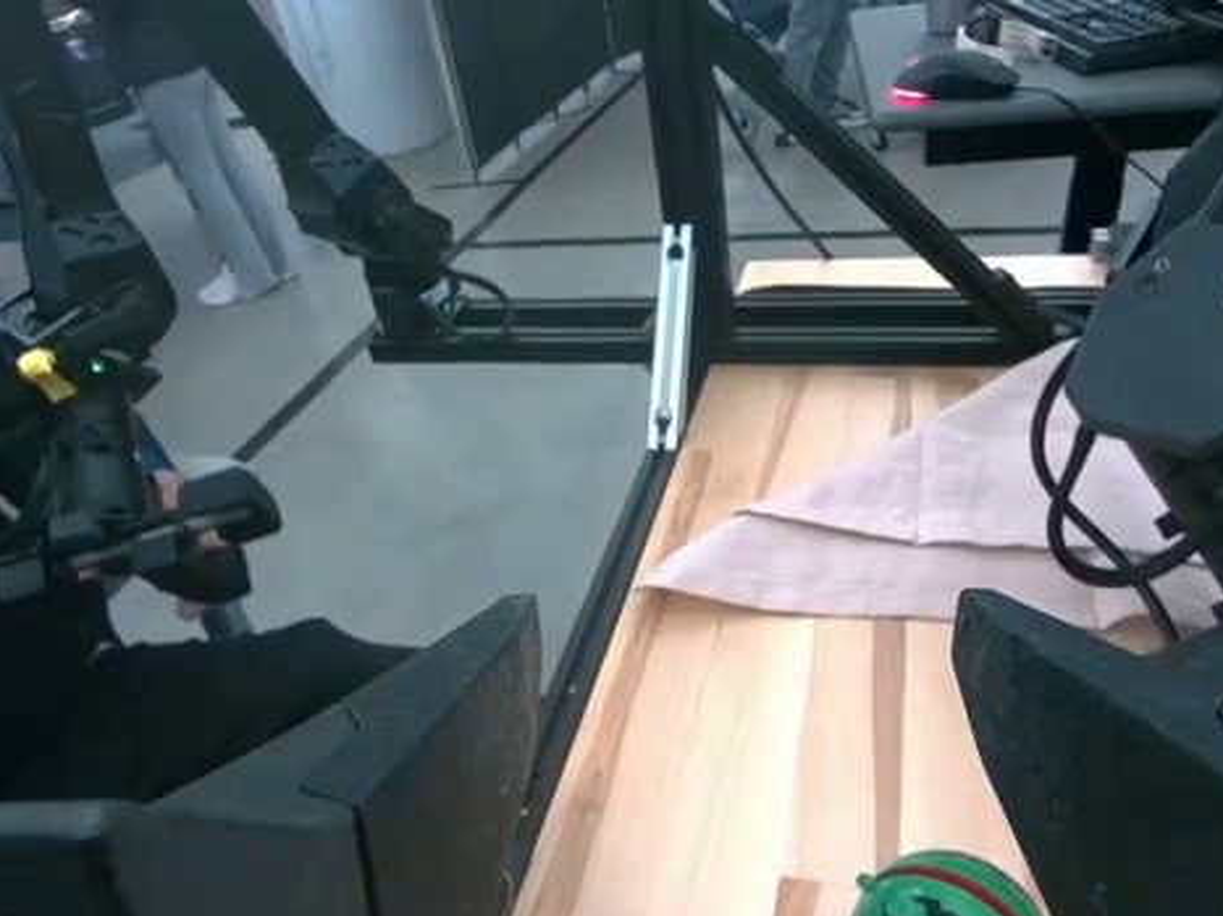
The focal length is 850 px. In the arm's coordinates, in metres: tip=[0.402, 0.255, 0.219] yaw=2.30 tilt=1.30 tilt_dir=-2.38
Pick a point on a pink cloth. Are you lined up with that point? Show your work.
Pink cloth: pixel (914, 526)
Spot straight below the gripper: below the image
Gap right in the image: about 0.099 m
Gap up in the image: about 0.275 m
Image right, in the arm's axes = (cos(yaw), sin(yaw)) = (cos(2.30), sin(2.30)) = (-0.666, 0.746)
Image up, in the arm's axes = (-sin(yaw), cos(yaw)) = (-0.746, -0.666)
Move = gap right * image right + gap up * image up = 0.099 * (-0.666, 0.746) + 0.275 * (-0.746, -0.666) = (-0.271, -0.109) m
Goal = tip + move = (0.402, 0.255) + (-0.271, -0.109) = (0.131, 0.146) m
Length of the move = sqrt((-0.271)^2 + (-0.109)^2) = 0.292 m
Lined up (within 0.02 m)? 0.292 >= 0.02, so no
